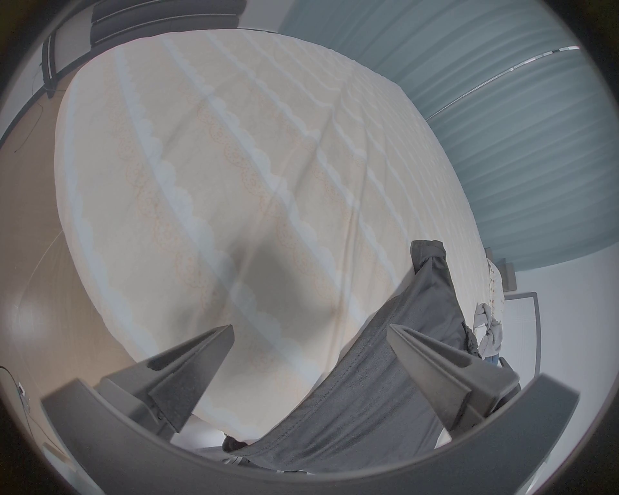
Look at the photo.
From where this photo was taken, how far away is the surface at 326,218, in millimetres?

161 millimetres

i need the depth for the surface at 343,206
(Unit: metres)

0.175 metres

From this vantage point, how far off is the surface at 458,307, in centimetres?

31.0 centimetres

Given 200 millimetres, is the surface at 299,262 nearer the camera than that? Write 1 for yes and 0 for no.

1

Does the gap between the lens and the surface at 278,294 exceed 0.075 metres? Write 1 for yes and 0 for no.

1

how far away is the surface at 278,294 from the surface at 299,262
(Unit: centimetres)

3.2 centimetres

